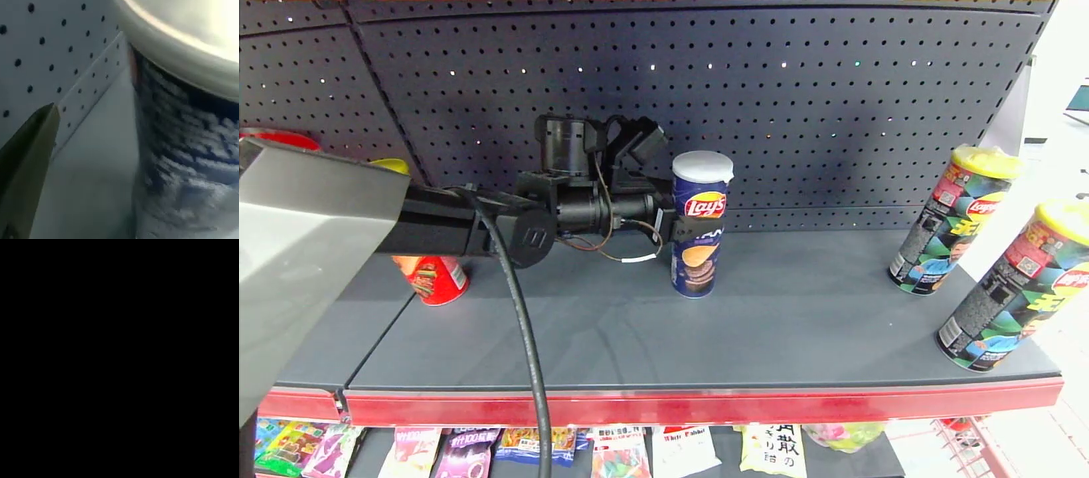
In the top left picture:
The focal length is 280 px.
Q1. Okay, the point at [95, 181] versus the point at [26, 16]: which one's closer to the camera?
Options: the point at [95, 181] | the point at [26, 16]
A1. the point at [26, 16]

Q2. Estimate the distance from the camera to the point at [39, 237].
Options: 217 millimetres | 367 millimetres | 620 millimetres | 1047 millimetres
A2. 217 millimetres

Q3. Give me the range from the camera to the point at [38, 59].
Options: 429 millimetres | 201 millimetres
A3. 201 millimetres

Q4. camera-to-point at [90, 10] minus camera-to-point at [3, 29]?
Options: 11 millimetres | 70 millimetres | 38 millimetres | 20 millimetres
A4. 70 millimetres

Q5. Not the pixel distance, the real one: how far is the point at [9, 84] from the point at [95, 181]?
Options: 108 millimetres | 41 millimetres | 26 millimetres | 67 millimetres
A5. 108 millimetres

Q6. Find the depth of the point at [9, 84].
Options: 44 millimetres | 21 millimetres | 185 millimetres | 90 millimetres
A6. 185 millimetres

